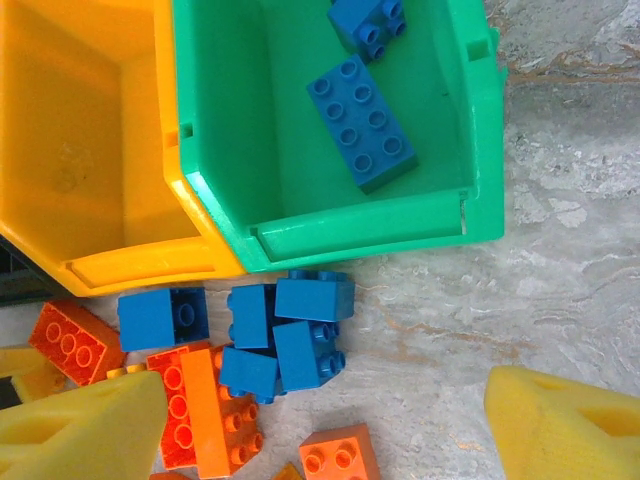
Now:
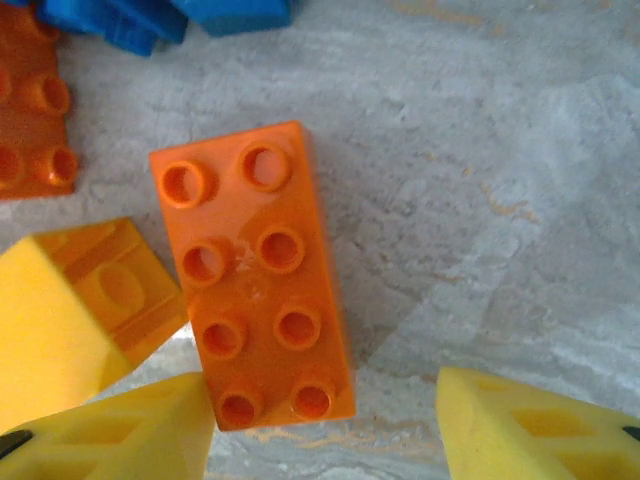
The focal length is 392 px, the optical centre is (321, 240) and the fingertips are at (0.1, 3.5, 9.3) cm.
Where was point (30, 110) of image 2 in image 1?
[245, 421]
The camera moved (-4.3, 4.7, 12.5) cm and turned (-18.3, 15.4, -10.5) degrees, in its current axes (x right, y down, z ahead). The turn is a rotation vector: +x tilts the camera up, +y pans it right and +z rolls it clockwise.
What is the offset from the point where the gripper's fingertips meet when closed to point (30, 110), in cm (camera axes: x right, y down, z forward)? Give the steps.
Same point in image 1: (245, 421)
Lens distortion: small
Without the rotation = (245, 421) rotated by (18.3, -15.4, 10.5) degrees = (117, 269)
Disparity in y = 269 - 110 = 159 px
Pixels from centre = 269 - 240 = 29 px
Depth = (focal length * move down - pixels from centre * move ahead) / disparity = (392 * 4.7 - 29 * 12.5) / 159 = (1842.4 - 362.5) / 159 = 1479.9 / 159 = 9.3 cm
Right of the camera = (x - centre x) * depth / focal length = (30 - 321) * 9.3 / 392 = -6.9 cm
Down from the camera = (y - centre y) * depth / focal length = (110 - 240) * 9.3 / 392 = -3.1 cm
Offset = (right, down, depth) - fingertips = (-6.9, -3.1, 9.3) - (0.1, 3.5, 9.3) = (-7.0, -6.6, 0.0) cm
Between the fingers? no
